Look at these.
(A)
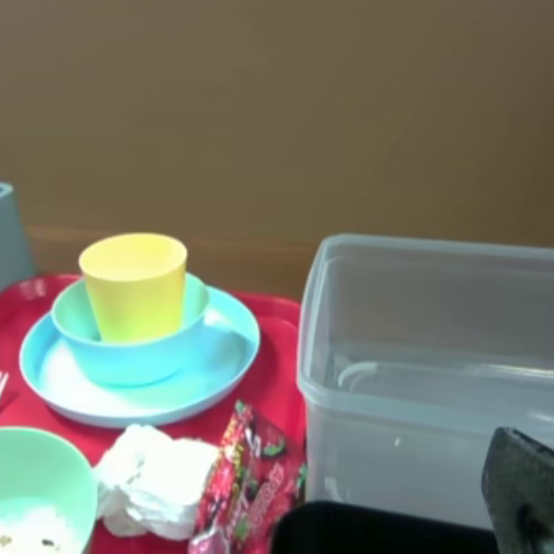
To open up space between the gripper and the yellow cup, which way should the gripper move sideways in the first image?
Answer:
right
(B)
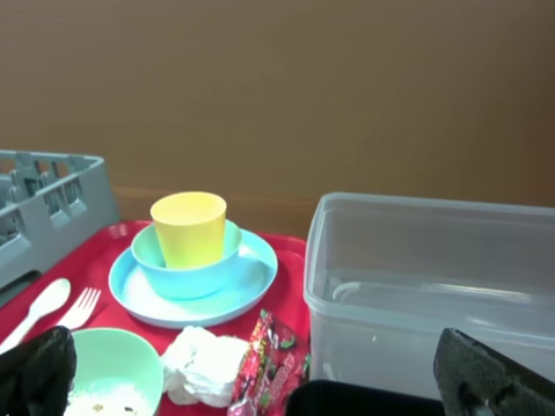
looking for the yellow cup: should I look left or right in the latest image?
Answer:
left
